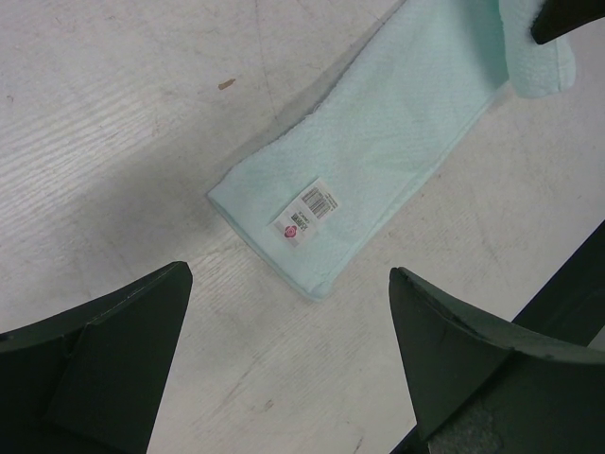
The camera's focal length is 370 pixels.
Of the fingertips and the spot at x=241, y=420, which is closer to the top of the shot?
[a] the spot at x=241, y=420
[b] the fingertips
[b] the fingertips

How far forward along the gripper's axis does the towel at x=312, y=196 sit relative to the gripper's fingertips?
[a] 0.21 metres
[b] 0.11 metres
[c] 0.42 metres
[b] 0.11 metres

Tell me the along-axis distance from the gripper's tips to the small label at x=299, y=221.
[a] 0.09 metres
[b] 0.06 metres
[a] 0.09 metres

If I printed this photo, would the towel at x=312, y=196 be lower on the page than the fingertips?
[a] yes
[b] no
[b] no

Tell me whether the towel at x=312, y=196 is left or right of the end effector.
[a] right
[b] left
[a] right

